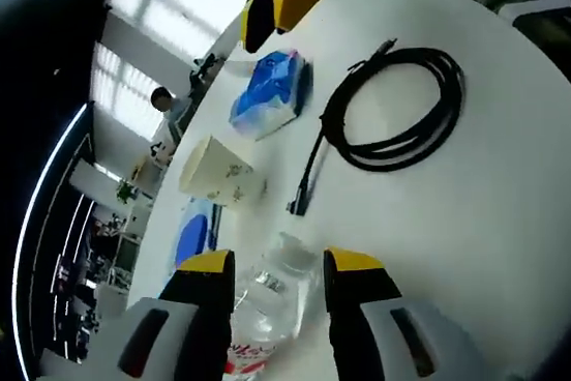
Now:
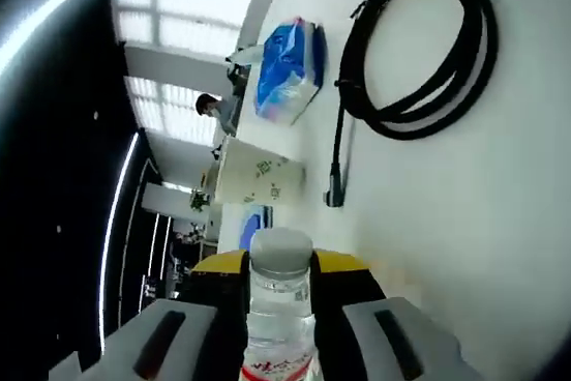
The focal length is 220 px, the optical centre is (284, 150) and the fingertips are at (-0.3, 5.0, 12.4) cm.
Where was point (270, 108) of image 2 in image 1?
[243, 120]
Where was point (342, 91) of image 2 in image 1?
[324, 124]
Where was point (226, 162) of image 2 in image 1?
[202, 157]
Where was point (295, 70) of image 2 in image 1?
[280, 95]
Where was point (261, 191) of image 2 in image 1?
[225, 191]
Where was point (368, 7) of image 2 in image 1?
[366, 67]
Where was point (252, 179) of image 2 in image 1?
[221, 179]
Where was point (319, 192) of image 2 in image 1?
[280, 201]
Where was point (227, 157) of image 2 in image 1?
[205, 153]
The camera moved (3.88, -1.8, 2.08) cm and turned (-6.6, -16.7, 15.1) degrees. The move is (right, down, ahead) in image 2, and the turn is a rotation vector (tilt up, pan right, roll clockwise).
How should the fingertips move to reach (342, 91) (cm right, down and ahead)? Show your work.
Same point in image 1: (324, 124)
Lens distortion: small
Without the rotation = (324, 124) rotated by (6.6, 16.7, -15.1) degrees = (384, 74)
Disparity in x = 384 − 342 = 42 px
Pixels from centre = 384 − 284 = 100 px
Depth = (focal length × move right − pixels from centre × move ahead) ÷ disparity = (220 × 3.88 − 100 × 2.08) ÷ 42 = (853.6 − 208) ÷ 42 = 645.6 ÷ 42 = 15.4 cm
Right of the camera ≈ 4.3 cm
Down from the camera ≈ -4.4 cm
From the fingertips = (right, down, depth) − fingertips = (4.3, -4.4, 15.4) − (-0.3, 5.0, 12.4) = (4.6, -9.4, 3.0) cm
If I closed now, would that point be between the fingertips? no
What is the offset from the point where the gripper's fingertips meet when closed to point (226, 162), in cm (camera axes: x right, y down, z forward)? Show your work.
Same point in image 1: (202, 157)
Lens distortion: small
Without the rotation = (202, 157) rotated by (6.6, 16.7, -15.1) degrees = (270, 144)
Disparity in x = 270 − 226 = 44 px
Pixels from centre = 270 − 284 = -14 px
Depth = (focal length × move right − pixels from centre × move ahead) ÷ disparity = (220 × 3.88 − (-14) × 2.08) ÷ 44 = (853.6 − (-29.12)) ÷ 44 = 882.72 ÷ 44 = 20.1 cm
Right of the camera ≈ -5.5 cm
Down from the camera ≈ 1.1 cm
From the fingertips = (right, down, depth) − fingertips = (-5.5, 1.1, 20.1) − (-0.3, 5.0, 12.4) = (-5.2, -3.9, 7.7) cm
If I closed now, would that point be between the fingertips? no
